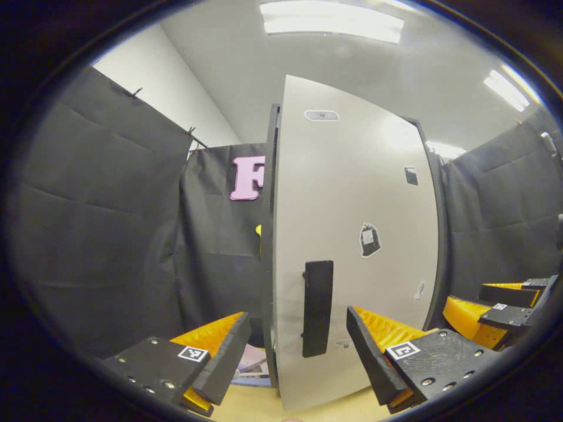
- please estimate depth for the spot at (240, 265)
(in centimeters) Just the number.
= 93.9
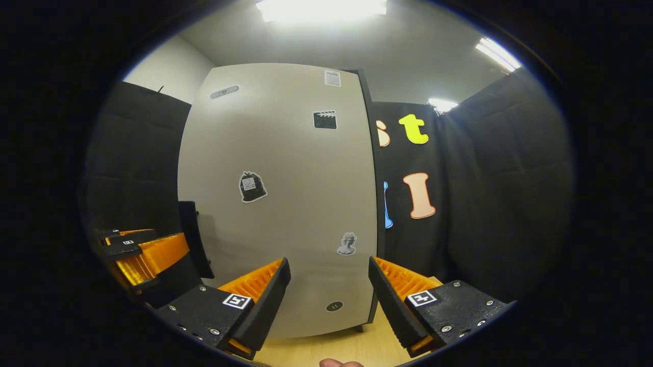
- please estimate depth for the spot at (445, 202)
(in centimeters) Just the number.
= 78.8
